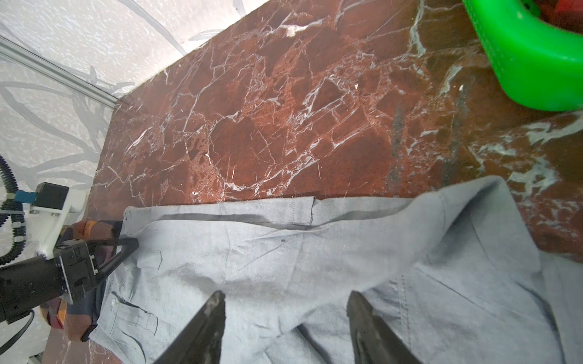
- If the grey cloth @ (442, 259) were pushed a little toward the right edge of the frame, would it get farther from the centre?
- Yes
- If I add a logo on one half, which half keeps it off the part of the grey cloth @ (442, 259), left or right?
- Left
